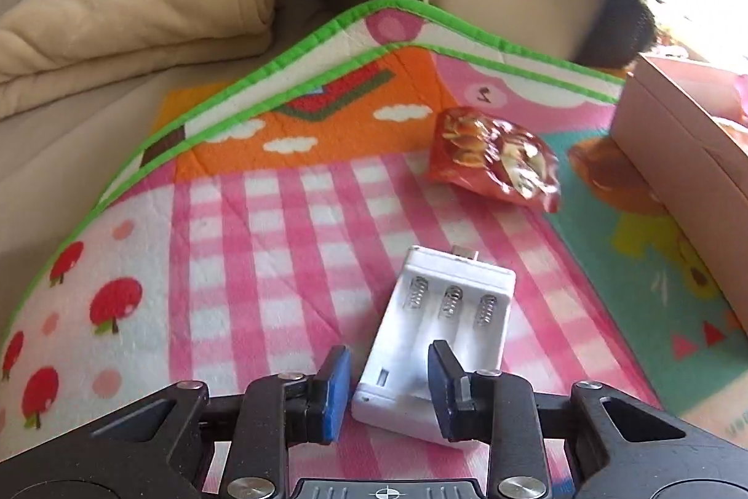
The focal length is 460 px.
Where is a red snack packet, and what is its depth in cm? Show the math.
Position in the image: (492, 158)
Opposite edges: (433, 138), (558, 175)
Span in pixels = √((558 - 433)² + (175 - 138)²) = 130 px
Real span ≈ 7.4 cm
Depth = focal length · real span / span in pixels = 460 · 7.4 / 130 = 26.2 cm
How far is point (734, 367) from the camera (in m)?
0.17
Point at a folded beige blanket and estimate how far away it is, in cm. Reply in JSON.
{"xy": [126, 16], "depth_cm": 40.9}
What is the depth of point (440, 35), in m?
0.35
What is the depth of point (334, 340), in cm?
18.3
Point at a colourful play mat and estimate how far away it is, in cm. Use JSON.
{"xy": [274, 231], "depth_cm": 22.2}
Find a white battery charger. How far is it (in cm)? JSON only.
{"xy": [439, 323], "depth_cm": 16.3}
